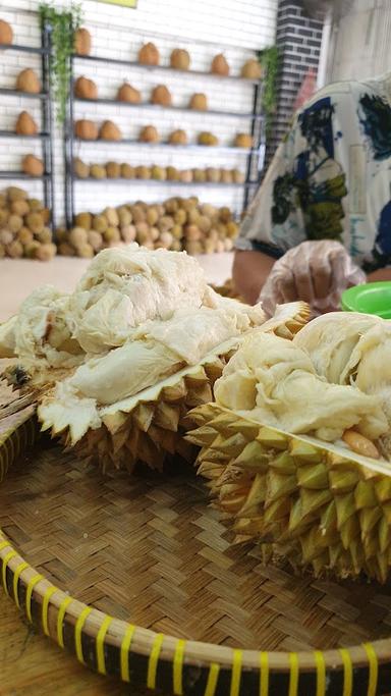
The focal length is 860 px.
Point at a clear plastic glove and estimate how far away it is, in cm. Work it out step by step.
Position in the image: (312, 276)
Opposite edges: (261, 292), (354, 264)
Span in pixels = sqrt((354 - 261)^2 + (292 - 264)^2) = 97 px
Real span: about 11.0 cm
Depth = focal length * real span / span in pixels = 860 * 11.0 / 97 = 97.5 cm
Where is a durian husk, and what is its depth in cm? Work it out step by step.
Position in the image: (161, 411)
Opposite edges: (88, 460), (308, 309)
Span in pixels = sqrt((308 - 88)^2 + (460 - 309)^2) = 267 px
Real span: about 23.9 cm
Depth = focal length * real span / span in pixels = 860 * 23.9 / 267 = 77.0 cm
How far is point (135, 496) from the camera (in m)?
0.78
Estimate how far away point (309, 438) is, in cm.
71.0
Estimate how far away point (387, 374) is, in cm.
72.3
